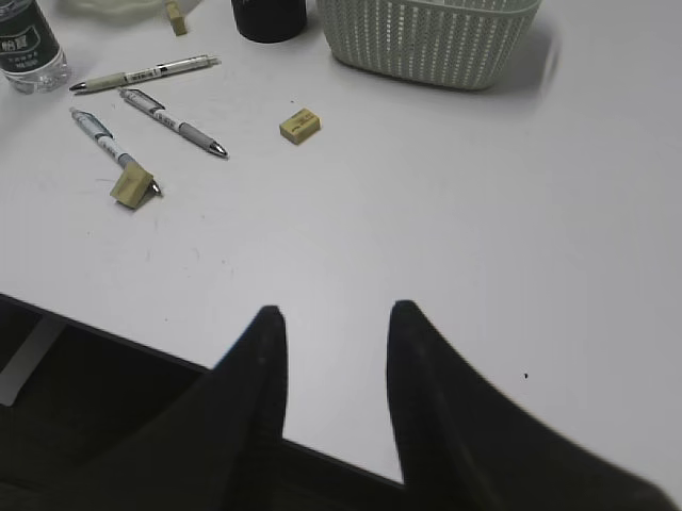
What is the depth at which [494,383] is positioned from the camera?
13.11 inches

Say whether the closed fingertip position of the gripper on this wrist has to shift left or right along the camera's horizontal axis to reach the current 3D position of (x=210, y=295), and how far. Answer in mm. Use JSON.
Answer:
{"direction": "left", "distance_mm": 94}

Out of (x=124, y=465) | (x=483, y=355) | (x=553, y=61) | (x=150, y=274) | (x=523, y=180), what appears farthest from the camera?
(x=553, y=61)

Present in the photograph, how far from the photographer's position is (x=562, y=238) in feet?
1.29

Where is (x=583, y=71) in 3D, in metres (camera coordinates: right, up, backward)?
(0.231, 0.158, -0.507)

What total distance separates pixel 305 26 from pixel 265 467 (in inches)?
21.22

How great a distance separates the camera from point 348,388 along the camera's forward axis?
335mm

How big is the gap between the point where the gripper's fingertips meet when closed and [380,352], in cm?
23.3

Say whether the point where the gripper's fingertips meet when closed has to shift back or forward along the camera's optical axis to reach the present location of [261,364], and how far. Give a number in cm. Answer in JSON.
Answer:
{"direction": "back", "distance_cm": 3.1}

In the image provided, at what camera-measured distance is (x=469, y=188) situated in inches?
16.78

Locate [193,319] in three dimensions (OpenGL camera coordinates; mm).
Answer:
(-105, -58, -367)

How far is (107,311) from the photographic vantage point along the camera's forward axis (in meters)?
0.37

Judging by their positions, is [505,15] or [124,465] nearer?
[124,465]

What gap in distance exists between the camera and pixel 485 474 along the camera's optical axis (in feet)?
0.20

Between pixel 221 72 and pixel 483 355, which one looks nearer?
pixel 483 355

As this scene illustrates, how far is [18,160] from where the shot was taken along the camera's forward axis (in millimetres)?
462

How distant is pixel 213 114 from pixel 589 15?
408mm

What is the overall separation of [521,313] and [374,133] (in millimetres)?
203

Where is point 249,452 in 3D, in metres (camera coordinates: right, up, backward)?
(-0.014, -0.032, -0.077)

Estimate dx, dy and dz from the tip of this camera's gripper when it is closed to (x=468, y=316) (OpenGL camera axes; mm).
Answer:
(87, -30, -239)

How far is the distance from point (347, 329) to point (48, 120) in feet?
1.15

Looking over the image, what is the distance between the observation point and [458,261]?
38.6 centimetres

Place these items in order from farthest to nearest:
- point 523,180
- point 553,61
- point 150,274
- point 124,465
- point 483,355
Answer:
point 553,61 → point 523,180 → point 150,274 → point 483,355 → point 124,465

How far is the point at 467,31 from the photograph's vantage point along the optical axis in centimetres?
43.5

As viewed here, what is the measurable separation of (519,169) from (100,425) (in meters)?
0.93

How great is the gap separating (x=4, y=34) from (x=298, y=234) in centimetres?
31.8

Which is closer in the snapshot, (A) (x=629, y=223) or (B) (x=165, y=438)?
(B) (x=165, y=438)
